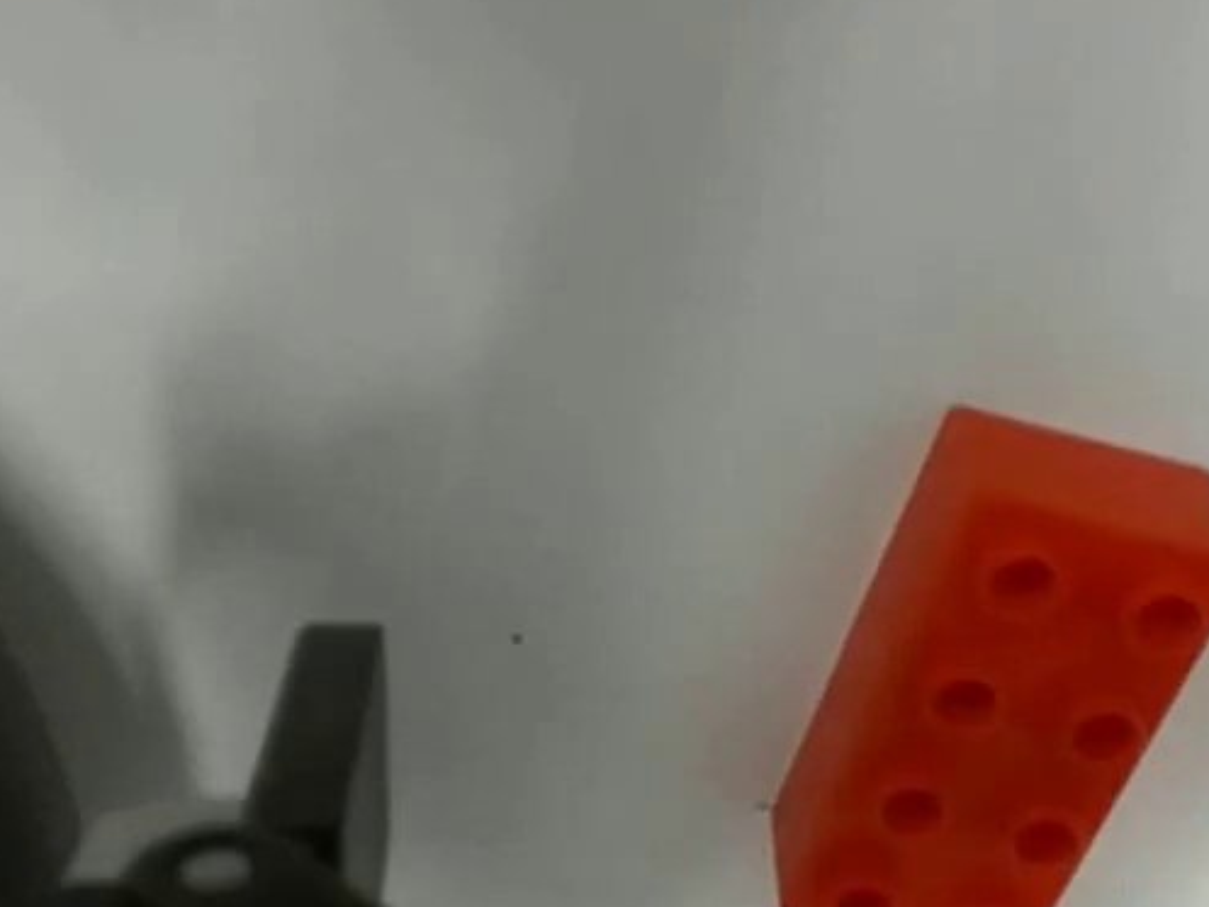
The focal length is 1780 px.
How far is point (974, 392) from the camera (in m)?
0.198
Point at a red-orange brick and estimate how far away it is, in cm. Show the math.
Location: (1027, 684)
Edge pixels: (848, 628), (1142, 757)
Size in pixels = √((1142 - 848)² + (757 - 628)²) = 321 px
True size ≈ 3.6 cm
Depth = focal length · true size / size in pixels = 1780 · 3.6 / 321 = 20.0 cm
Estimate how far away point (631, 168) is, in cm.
18.6
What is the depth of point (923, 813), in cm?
20.6
